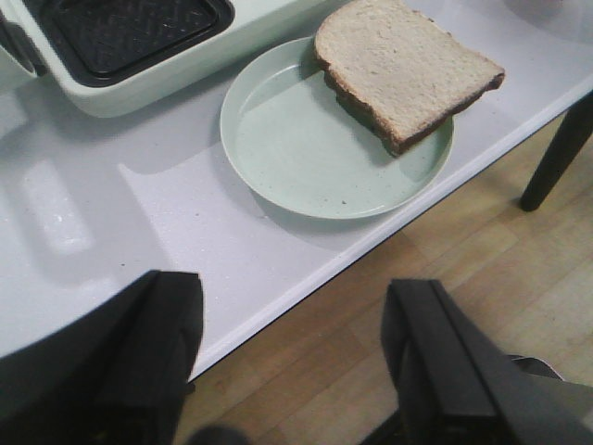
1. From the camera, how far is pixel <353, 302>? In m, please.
The camera is 1.094 metres from pixel <353, 302>.
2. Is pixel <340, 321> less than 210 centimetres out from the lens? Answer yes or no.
Yes.
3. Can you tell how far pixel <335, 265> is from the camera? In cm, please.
It's 32.3 centimetres away.
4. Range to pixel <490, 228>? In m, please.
Close to 1.183 metres.
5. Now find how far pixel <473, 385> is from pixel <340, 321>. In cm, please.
Approximately 102.9 centimetres.
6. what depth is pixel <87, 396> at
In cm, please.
It's roughly 7.3 centimetres from the lens.
